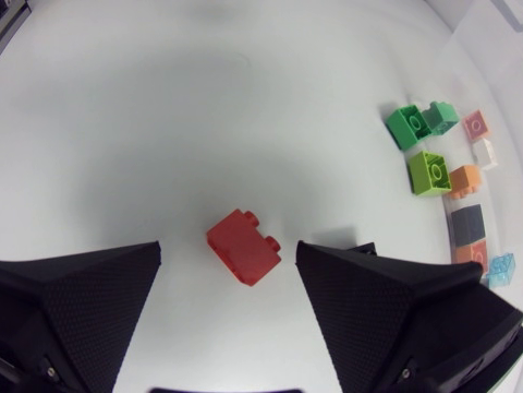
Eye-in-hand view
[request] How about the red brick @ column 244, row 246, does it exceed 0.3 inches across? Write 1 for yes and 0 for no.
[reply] 1
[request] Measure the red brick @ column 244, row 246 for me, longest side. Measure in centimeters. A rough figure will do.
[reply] 3 centimeters
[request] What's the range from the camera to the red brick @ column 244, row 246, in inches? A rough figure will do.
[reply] 4 inches
